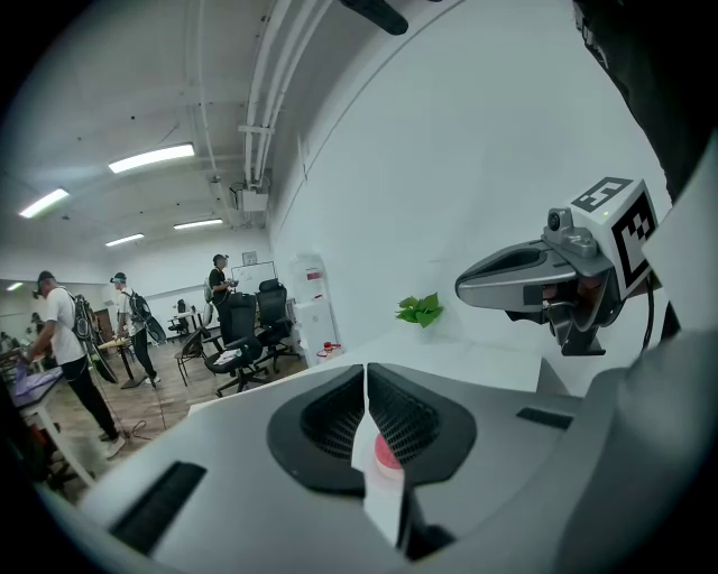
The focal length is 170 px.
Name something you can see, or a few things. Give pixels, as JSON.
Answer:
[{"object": "apple", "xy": [383, 453]}]

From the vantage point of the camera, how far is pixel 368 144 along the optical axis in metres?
0.78

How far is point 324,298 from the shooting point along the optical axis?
1.56 metres

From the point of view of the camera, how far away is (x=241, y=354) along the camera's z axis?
53.78 inches

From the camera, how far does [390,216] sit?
30.02 inches

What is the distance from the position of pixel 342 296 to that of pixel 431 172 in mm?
1018

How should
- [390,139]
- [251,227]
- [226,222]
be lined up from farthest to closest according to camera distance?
[251,227] > [226,222] > [390,139]

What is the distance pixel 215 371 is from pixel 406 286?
1.82 m

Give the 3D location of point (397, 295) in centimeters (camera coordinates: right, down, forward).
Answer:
(18.3, 6.2, 81.1)

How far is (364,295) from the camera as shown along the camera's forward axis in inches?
41.76

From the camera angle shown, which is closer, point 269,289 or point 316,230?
point 316,230

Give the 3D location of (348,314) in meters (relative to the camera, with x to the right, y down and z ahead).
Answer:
(-0.091, 0.244, 1.283)

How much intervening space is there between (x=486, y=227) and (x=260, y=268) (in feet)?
16.64

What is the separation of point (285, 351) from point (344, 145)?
2467 millimetres

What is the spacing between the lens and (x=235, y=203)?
2896 mm

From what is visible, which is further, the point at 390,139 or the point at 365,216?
the point at 365,216

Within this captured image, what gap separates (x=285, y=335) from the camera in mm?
2032

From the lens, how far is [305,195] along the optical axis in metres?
1.68
